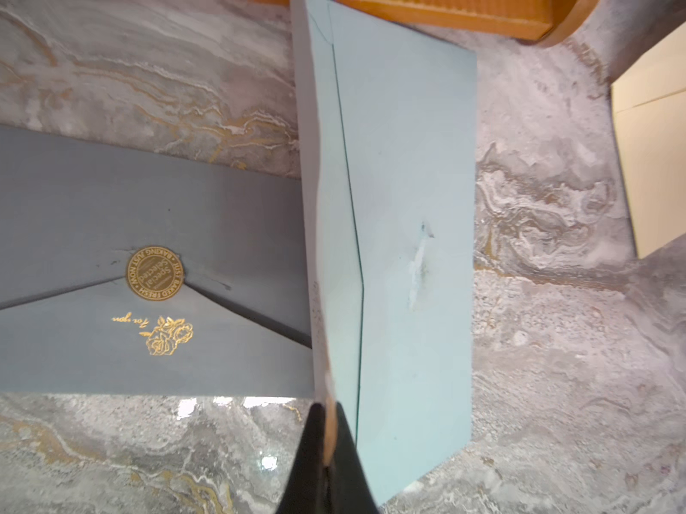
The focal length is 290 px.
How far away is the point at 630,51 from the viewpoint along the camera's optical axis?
0.610 ft

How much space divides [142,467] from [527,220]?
0.832 ft

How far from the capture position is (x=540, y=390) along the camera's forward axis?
0.21 metres

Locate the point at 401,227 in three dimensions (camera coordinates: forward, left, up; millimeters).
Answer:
(156, -30, 15)

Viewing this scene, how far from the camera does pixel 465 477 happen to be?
0.660 feet

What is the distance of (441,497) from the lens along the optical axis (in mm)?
198

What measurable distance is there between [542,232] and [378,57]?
0.14 metres

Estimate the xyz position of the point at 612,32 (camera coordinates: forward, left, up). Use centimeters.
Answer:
(18.1, -16.1, 12.6)

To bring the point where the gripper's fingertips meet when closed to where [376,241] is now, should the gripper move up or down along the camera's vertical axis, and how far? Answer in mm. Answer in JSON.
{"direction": "up", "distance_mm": 56}

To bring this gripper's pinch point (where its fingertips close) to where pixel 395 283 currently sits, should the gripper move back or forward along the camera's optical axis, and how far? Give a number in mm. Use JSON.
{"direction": "forward", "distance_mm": 62}

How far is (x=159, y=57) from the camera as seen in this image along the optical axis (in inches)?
4.85

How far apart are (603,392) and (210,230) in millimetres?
287

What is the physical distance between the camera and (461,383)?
0.615 ft

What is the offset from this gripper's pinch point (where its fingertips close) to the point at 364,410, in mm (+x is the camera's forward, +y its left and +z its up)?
(59, -17, -27)

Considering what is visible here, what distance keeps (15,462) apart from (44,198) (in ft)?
0.40

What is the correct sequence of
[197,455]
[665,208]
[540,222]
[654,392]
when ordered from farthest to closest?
[654,392]
[665,208]
[540,222]
[197,455]

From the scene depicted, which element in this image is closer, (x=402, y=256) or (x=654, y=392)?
(x=402, y=256)

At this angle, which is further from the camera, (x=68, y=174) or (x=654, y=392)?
(x=654, y=392)

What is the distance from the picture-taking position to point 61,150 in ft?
0.39

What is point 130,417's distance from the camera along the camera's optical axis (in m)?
0.14

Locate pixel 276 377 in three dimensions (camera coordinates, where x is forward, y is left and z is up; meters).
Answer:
(0.155, 0.036, -0.061)

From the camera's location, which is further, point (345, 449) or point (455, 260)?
point (455, 260)

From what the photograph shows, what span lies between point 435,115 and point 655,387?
0.856ft

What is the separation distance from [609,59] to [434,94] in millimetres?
121

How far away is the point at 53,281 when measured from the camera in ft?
0.40

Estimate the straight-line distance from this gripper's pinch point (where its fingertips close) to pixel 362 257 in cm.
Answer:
7.1

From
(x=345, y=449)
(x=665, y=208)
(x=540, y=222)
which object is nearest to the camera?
(x=345, y=449)
